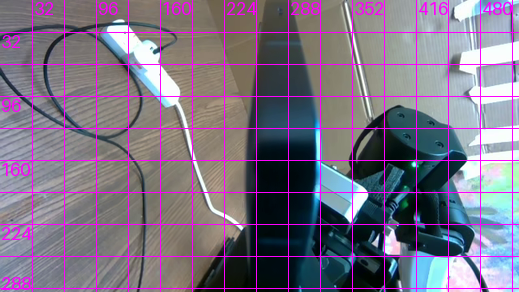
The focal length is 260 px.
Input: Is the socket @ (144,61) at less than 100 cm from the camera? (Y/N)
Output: Y
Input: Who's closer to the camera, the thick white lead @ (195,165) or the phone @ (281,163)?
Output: the phone
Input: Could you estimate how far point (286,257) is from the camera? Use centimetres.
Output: 6.0 cm
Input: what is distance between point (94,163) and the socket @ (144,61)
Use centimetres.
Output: 22.5 cm
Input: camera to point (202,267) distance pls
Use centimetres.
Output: 64.5 cm
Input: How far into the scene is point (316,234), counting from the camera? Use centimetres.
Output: 21.3 cm
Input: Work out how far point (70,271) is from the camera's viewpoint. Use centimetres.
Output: 39.0 cm
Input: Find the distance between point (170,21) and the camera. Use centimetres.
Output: 72.4 cm
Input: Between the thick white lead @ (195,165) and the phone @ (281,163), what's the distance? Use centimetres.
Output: 67.1 cm
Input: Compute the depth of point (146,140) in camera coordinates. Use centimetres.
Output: 56.7 cm
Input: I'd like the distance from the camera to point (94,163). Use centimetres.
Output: 45.5 cm
